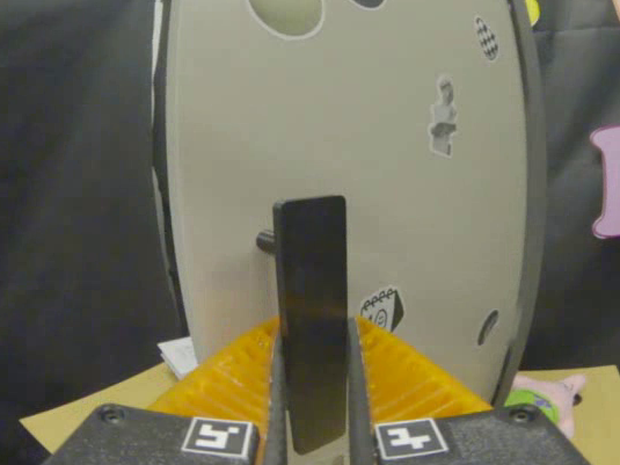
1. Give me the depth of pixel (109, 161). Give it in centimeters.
Pixel (109, 161) sits about 111.7 cm away.
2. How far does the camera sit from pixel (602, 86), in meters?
Somewhere near 0.666 m.
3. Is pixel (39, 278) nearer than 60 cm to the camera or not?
nope
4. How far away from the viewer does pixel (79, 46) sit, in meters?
Depth: 0.947 m.
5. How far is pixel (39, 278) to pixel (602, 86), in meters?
Straight line: 1.705 m.
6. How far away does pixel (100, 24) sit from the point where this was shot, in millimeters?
That's 980 mm.
